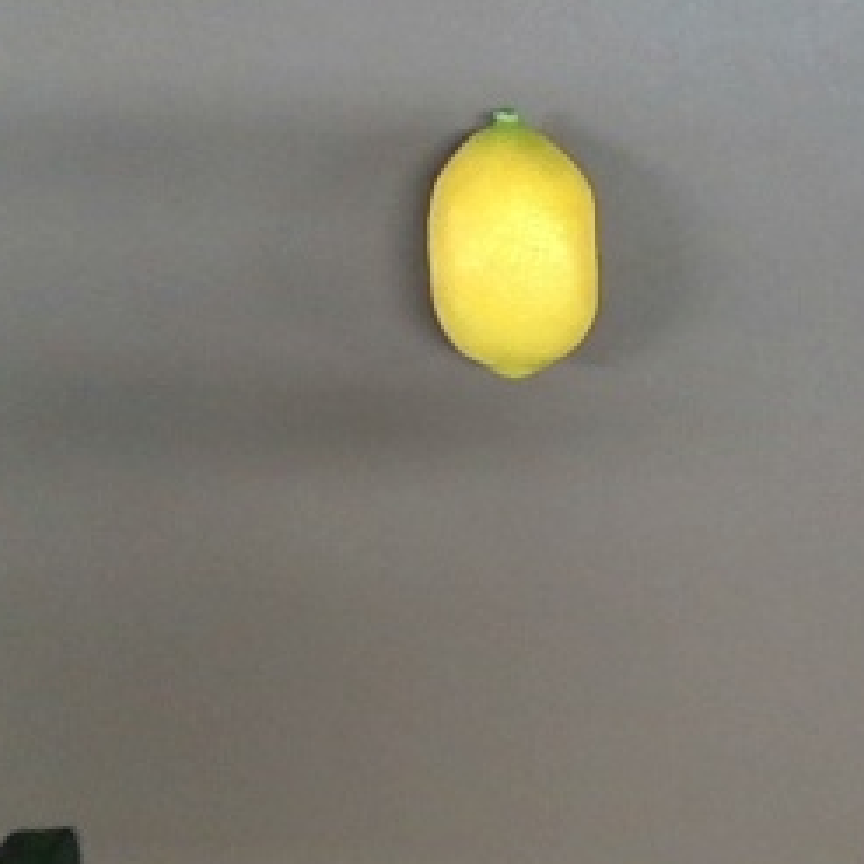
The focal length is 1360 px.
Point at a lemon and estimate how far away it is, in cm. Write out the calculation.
Position in the image: (508, 211)
Opposite edges: (512, 113), (512, 376)
Span in pixels = 376 - 113 = 263 px
Physical span ≈ 9.3 cm
Depth = focal length × physical span / span in pixels = 1360 × 9.3 / 263 = 48.1 cm
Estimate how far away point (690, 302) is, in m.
0.518
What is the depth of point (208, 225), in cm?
51.5
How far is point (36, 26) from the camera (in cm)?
49.8
